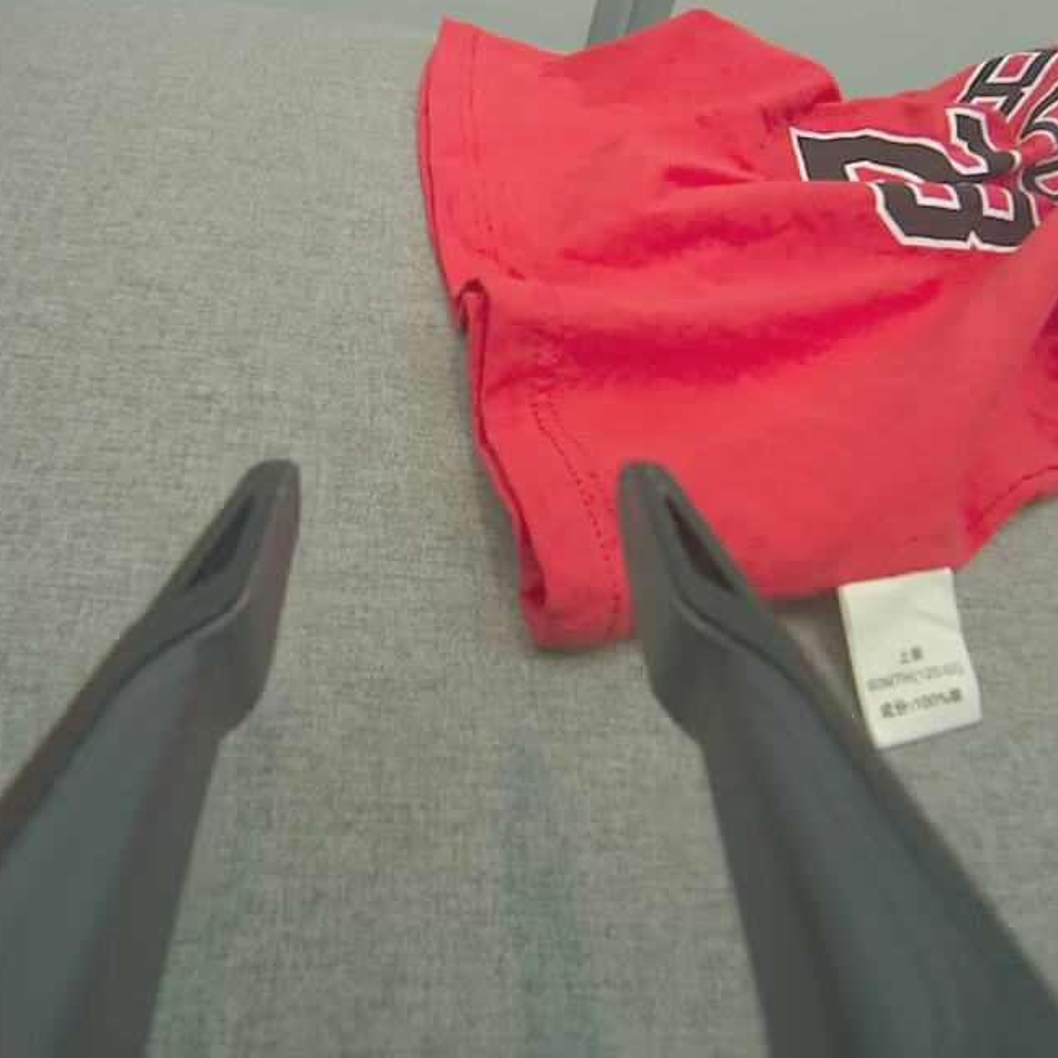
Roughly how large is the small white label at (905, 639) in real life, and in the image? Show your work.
Actual size ≈ 3.1 cm
Edge pixels: (892, 578), (927, 734)
Size in pixels = √((927 - 892)² + (734 - 578)²) = 160 px
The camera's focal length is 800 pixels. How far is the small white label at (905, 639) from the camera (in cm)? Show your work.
Depth = focal length × actual size / size in pixels = 800 × 3.1 / 160 = 15.5 cm
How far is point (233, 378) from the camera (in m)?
0.19
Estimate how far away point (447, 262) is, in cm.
22.0
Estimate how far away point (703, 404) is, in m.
0.19
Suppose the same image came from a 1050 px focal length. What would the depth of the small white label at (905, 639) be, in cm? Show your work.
Depth = focal length × actual size / size in pixels = 1050 × 3.1 / 160 = 20.3 cm
